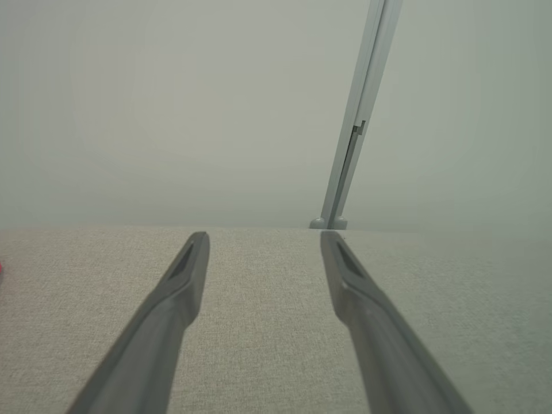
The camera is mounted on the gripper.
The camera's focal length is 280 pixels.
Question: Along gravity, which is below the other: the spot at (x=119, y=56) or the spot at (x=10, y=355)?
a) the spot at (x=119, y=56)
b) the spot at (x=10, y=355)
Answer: b)

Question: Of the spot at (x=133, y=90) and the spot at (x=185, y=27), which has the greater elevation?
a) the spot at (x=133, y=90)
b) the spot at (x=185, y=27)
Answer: b)

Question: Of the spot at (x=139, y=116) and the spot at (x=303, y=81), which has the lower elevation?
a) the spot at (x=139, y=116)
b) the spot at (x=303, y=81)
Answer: a)

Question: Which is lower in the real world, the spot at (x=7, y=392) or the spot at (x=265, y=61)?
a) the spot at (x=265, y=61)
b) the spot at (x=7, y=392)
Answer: b)

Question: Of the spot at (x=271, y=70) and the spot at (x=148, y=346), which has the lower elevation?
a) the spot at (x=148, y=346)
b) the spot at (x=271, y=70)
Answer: a)

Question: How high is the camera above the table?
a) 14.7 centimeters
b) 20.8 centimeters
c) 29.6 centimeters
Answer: b)

